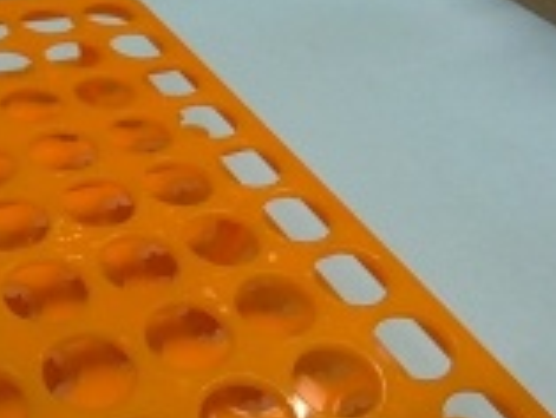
what is distance of point (x=327, y=299) to the camera
~7.1 inches
When you look at this picture and think about how far things are from the camera, which would you say is nearer, point (x=47, y=33) or point (x=515, y=274)?
Point (x=47, y=33)
What's the camera depth reading for point (x=115, y=15)?
~10.6 inches
How far back from the lens is point (x=288, y=246)?
~7.5 inches
